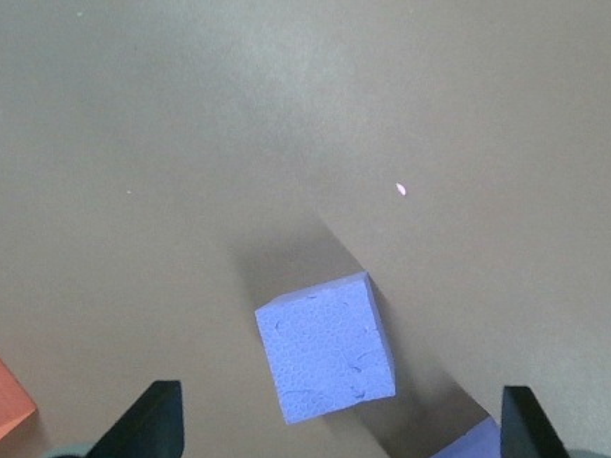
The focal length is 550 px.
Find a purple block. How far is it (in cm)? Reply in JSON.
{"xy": [321, 331], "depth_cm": 27.7}
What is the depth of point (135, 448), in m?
0.122
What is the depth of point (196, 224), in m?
0.341
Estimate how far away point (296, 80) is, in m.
0.341
